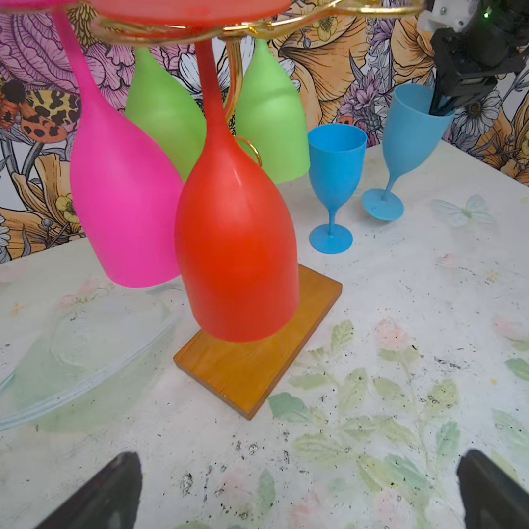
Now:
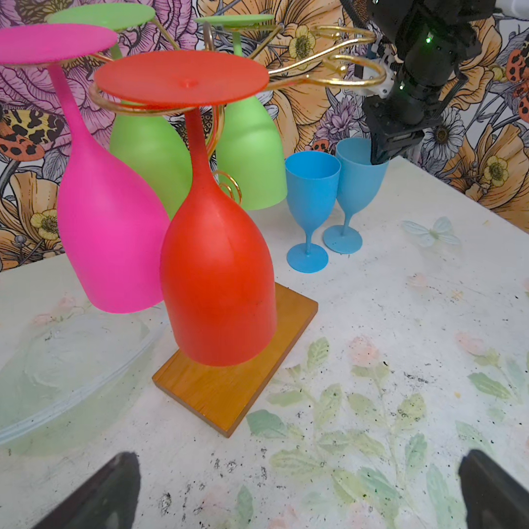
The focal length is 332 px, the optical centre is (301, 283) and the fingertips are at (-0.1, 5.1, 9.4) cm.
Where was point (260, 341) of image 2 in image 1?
[281, 315]
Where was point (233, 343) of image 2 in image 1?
[252, 316]
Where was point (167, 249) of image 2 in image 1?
[181, 213]
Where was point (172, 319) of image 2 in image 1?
[189, 291]
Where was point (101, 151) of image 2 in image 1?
[112, 112]
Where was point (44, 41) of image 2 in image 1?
out of view
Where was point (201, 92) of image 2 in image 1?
[213, 15]
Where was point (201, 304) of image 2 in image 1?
[218, 272]
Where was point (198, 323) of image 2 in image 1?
[214, 293]
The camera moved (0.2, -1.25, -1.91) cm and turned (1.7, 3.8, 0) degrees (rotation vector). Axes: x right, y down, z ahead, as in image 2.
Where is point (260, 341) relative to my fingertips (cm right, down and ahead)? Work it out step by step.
Same point in image 1: (281, 315)
Lens distortion: small, but non-square pixels can throw off triangulation
Depth by eye ~ 24.2 cm
Right of the camera ~ -2.9 cm
Down from the camera ~ 3.9 cm
From the fingertips = (right, down, depth) - fingertips = (-2.9, 3.9, 24.2) - (-0.1, 5.1, 9.4) = (-2.8, -1.2, 14.8) cm
Between the fingers? no
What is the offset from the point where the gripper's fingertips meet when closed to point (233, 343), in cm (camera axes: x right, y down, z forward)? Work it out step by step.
Same point in image 1: (252, 316)
Lens distortion: small, but non-square pixels can throw off triangulation
Depth by eye ~ 22.7 cm
Right of the camera ~ -4.6 cm
Down from the camera ~ 3.8 cm
From the fingertips = (right, down, depth) - fingertips = (-4.6, 3.8, 22.7) - (-0.1, 5.1, 9.4) = (-4.5, -1.3, 13.3) cm
Between the fingers? no
